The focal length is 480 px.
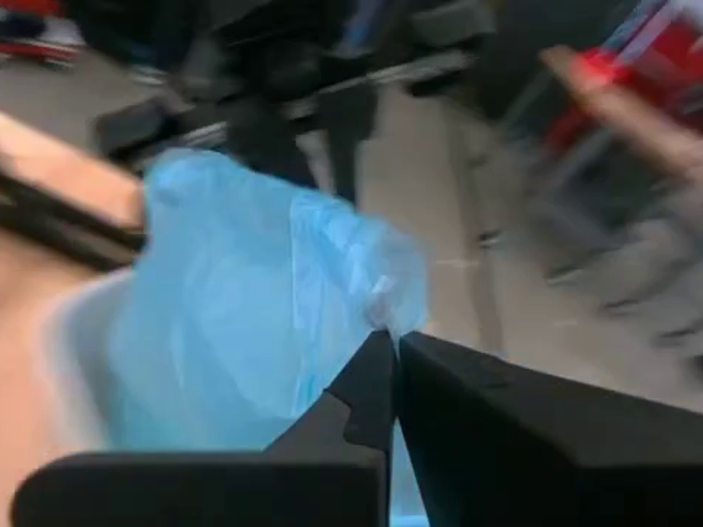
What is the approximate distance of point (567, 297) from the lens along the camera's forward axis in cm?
299.6

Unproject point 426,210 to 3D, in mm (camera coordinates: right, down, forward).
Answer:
(457, -324, 2896)

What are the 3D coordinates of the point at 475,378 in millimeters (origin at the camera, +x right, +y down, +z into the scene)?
(18, 17, 69)

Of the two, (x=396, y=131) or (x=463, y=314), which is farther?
(x=396, y=131)

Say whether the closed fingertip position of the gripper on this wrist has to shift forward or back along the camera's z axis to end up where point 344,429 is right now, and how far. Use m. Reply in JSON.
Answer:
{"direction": "back", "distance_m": 0.046}

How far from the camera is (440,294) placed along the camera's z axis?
7.662 feet

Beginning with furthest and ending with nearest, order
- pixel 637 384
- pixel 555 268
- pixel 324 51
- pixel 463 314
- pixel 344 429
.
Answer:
pixel 555 268 > pixel 637 384 > pixel 463 314 > pixel 324 51 > pixel 344 429

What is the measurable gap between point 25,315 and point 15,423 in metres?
0.119

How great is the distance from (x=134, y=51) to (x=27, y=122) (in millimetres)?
758

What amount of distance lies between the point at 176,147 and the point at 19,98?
2.111 m

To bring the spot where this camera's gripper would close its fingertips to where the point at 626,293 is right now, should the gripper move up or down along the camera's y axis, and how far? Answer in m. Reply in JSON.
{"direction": "down", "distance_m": 0.194}

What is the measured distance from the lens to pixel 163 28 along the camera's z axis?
7.574ft

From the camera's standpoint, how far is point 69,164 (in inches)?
25.62

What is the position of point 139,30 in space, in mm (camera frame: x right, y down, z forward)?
(-1065, -1173, 2354)

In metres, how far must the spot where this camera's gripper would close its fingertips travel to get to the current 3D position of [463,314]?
2.291

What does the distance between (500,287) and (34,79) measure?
2.458 m

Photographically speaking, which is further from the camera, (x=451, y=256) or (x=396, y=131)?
(x=396, y=131)

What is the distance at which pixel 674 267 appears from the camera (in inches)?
118.44

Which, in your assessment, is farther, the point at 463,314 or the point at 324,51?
the point at 463,314

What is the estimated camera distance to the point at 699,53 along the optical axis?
3680 mm

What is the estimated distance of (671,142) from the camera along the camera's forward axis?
2.753 m

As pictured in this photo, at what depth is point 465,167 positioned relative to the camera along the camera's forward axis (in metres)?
3.693

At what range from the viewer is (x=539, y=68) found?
4034mm

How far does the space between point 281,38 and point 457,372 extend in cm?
18.9

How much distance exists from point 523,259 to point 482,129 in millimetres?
1817

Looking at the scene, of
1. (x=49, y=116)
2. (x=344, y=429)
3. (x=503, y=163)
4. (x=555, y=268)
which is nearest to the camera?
(x=344, y=429)

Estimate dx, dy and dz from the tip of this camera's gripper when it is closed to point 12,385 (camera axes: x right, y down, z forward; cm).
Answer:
(-32.5, 9.5, 32.3)
